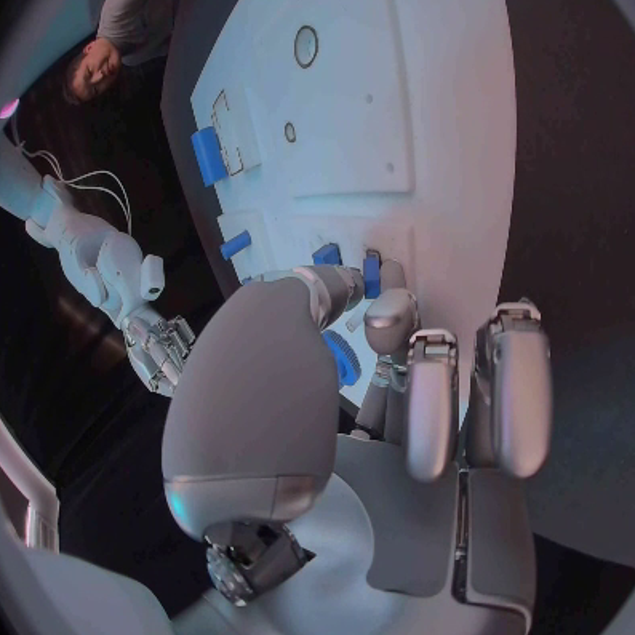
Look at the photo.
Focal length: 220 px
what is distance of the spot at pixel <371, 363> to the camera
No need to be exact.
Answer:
22 cm
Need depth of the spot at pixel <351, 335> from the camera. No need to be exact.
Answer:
22 cm
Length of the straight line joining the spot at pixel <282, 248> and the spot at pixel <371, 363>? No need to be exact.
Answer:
14 cm
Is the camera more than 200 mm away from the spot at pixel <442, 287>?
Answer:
No
